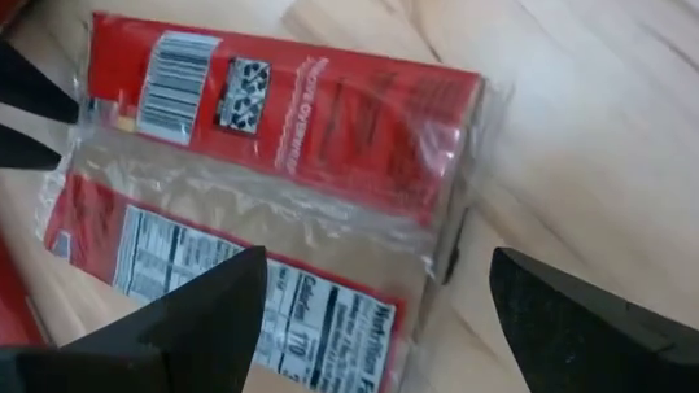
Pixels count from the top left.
dist point (545, 250) to point (479, 94) (cm) = 4.4
nearer of point (573, 314) and point (479, 94) = point (573, 314)
point (276, 136) depth estimate (cm) = 12.7
